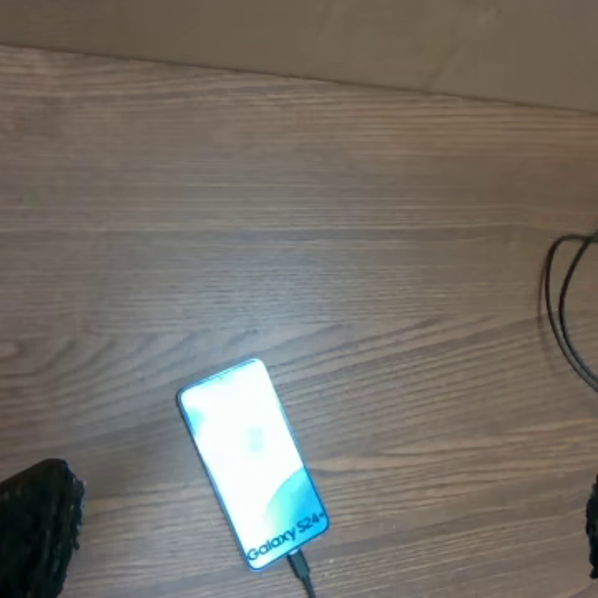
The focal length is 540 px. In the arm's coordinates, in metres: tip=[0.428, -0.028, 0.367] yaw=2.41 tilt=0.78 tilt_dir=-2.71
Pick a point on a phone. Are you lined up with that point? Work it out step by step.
Phone: pixel (230, 404)
Where the gripper would land if lowered vertically: (168, 447)
Gap right in the image ≈ 0.046 m
Gap up in the image ≈ 0.034 m
Image right, in the arm's axes = (cos(yaw), sin(yaw)) = (cos(2.41), sin(2.41)) = (-0.744, 0.668)
Image up, in the arm's axes = (-sin(yaw), cos(yaw)) = (-0.668, -0.744)
Move = gap right * image right + gap up * image up = 0.046 * (-0.744, 0.668) + 0.034 * (-0.668, -0.744) = (-0.057, 0.005) m
Target = tip + move = (0.428, -0.028) + (-0.057, 0.005) = (0.371, -0.023) m
Distance to move = sqrt((-0.057)^2 + 0.005^2) = 0.057 m
Lined up (within 0.02 m)? 0.057 >= 0.02, so no
